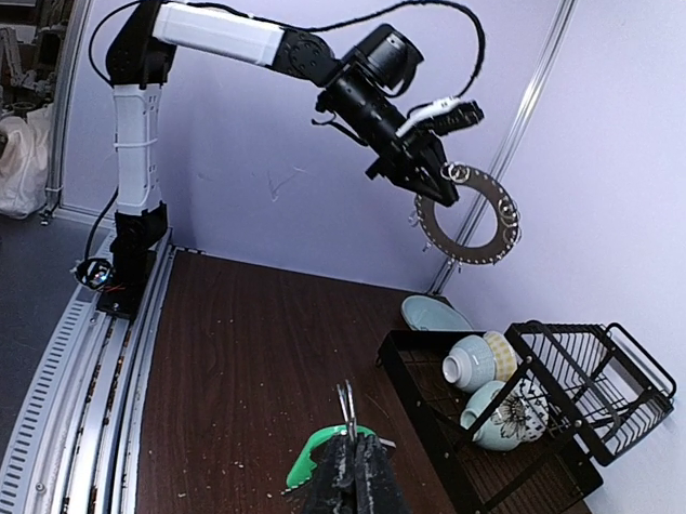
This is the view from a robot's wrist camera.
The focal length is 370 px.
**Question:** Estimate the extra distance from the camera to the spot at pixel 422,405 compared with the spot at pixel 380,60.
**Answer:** It's 129 mm farther away.

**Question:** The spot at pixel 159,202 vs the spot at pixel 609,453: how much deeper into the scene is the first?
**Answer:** It's 278 mm deeper.

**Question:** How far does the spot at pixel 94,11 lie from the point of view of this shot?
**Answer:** Maybe 478 mm.

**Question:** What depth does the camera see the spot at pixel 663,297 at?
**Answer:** I'd estimate 448 mm.

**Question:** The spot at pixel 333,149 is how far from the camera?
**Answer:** 767 mm from the camera.

